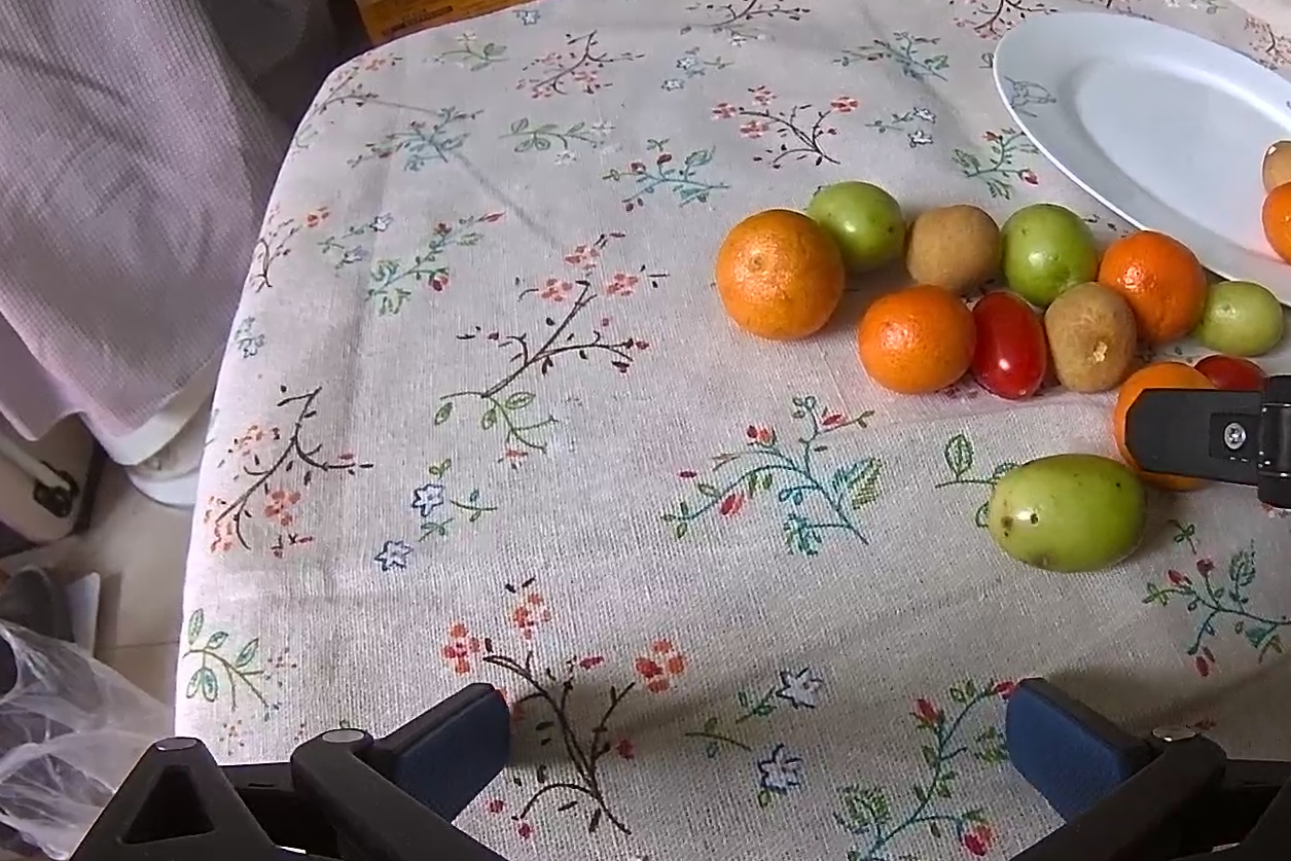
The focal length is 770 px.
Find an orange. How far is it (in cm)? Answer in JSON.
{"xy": [778, 274], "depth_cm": 18.7}
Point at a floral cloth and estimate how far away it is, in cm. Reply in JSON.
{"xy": [503, 450], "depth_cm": 19.2}
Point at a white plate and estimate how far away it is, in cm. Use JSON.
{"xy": [1160, 120], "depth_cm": 26.5}
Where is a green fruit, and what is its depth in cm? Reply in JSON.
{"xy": [1075, 510], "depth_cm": 15.4}
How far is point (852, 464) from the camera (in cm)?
18.4
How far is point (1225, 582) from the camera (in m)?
0.167
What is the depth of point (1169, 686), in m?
0.154
